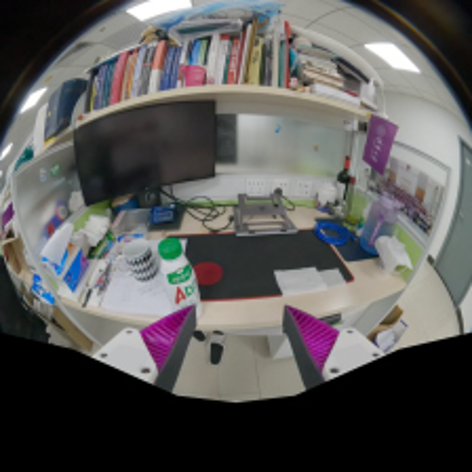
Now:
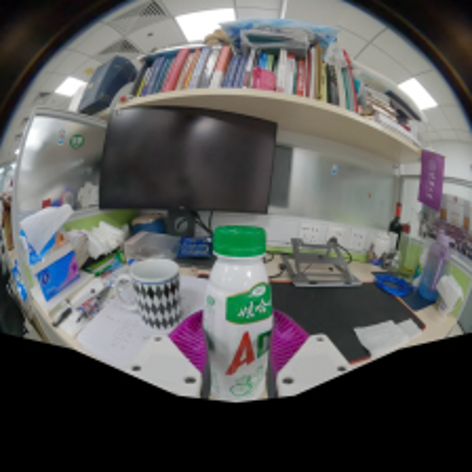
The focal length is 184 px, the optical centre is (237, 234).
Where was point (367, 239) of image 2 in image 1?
[313, 188]
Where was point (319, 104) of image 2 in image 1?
[247, 88]
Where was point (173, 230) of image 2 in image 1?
[145, 203]
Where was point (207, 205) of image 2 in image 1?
[166, 181]
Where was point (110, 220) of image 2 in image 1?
[96, 210]
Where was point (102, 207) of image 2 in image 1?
[88, 204]
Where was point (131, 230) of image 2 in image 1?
[113, 212]
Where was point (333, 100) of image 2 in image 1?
[266, 75]
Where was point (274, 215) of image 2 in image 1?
[223, 175]
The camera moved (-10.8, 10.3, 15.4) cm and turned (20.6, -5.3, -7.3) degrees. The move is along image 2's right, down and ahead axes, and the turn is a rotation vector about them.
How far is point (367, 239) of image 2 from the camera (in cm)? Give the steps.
In image 1: (313, 188)
Lens distortion: too large to triangulate
Depth ≈ 65.9 cm
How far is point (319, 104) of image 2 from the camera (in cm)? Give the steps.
In image 1: (247, 88)
Lens distortion: too large to triangulate
Depth ≈ 35.6 cm
